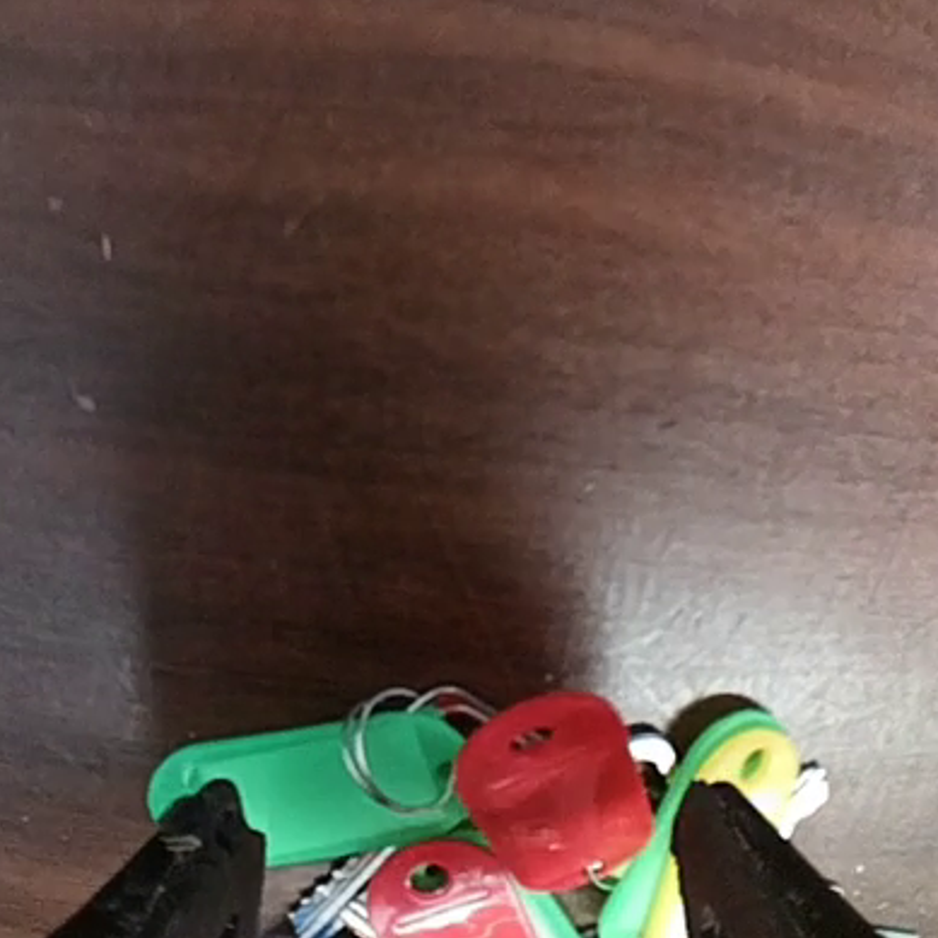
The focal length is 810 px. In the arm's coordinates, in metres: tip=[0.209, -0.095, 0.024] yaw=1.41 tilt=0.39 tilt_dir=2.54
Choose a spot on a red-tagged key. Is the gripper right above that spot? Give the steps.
Red-tagged key: pixel (548, 780)
Where the gripper would land: (469, 821)
Gap right in the image ≈ 0.010 m
Gap up in the image ≈ 0.006 m
Image right, in the arm's axes = (cos(yaw), sin(yaw)) = (cos(1.41), sin(1.41)) = (0.160, 0.987)
Image up, in the arm's axes = (-sin(yaw), cos(yaw)) = (-0.987, 0.160)
Move = gap right · image right + gap up · image up = 0.010 · (0.160, 0.987) + 0.006 · (-0.987, 0.160) = (-0.004, 0.011) m
New position = tip + move = (0.209, -0.095) + (-0.004, 0.011) = (0.205, -0.084) m
Length of the move = √((-0.004)² + 0.011²) = 0.012 m
Lined up (within 0.02 m)? 0.012 < 0.02, so yes
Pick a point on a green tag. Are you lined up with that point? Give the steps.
Green tag: pixel (302, 799)
Where the gripper would land: (469, 821)
Gap right in the image ≈ -0.021 m
Gap up in the image ≈ -0.003 m
Image right, in the arm's axes = (cos(yaw), sin(yaw)) = (cos(1.41), sin(1.41)) = (0.160, 0.987)
Image up, in the arm's axes = (-sin(yaw), cos(yaw)) = (-0.987, 0.160)
Move = gap right · image right + gap up · image up = -0.021 · (0.160, 0.987) + (-0.003) · (-0.987, 0.160) = (0.000, -0.021) m
New position = tip + move = (0.209, -0.095) + (0.000, -0.021) = (0.209, -0.116) m
Length of the move = √(0.000² + (-0.021)²) = 0.021 m
Lined up (within 0.02 m)? 0.021 ≥ 0.02, so no
